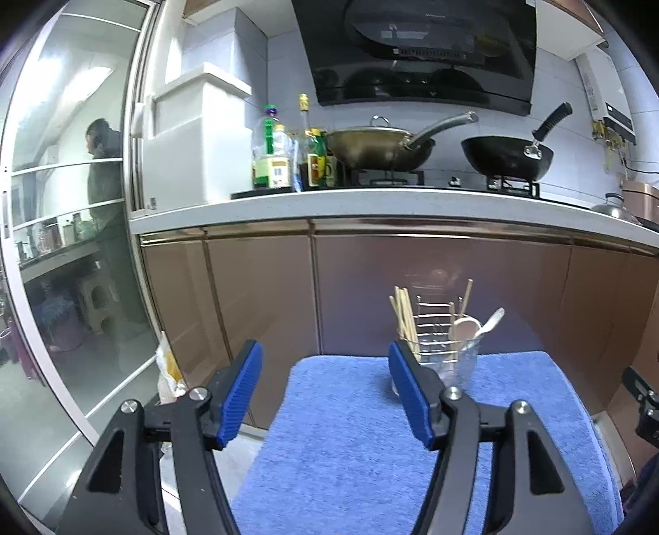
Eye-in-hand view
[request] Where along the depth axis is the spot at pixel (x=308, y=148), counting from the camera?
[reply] approximately 71.6 cm
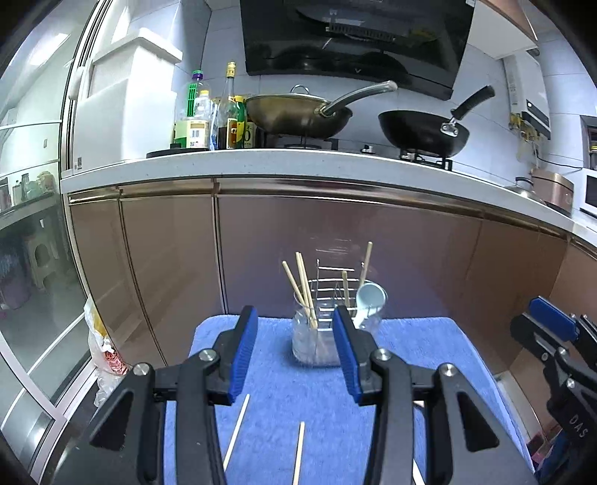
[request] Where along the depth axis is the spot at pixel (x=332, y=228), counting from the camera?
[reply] approximately 40.5 cm
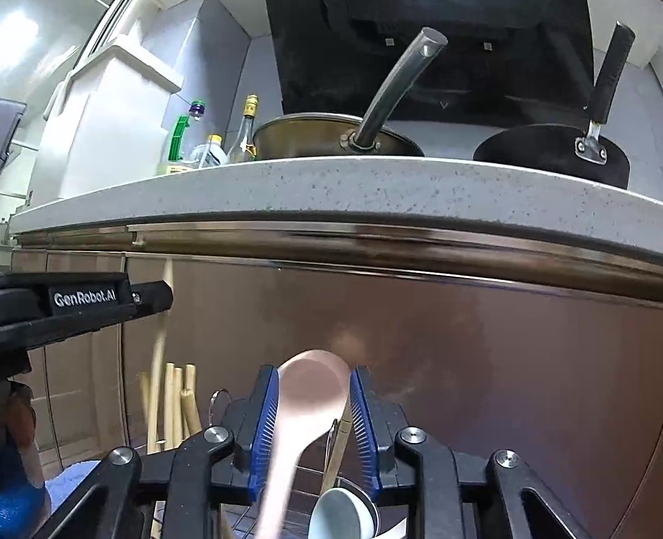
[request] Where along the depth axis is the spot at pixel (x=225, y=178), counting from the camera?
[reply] approximately 25.0 cm
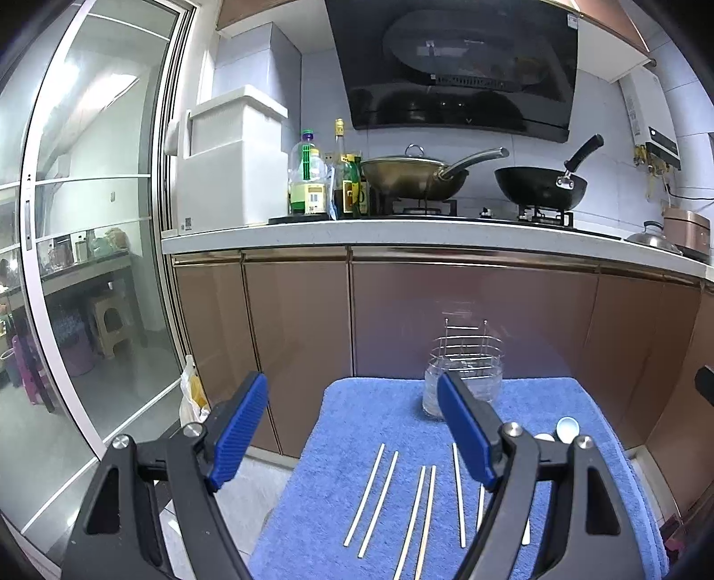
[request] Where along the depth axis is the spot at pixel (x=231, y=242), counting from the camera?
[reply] approximately 57.8 cm
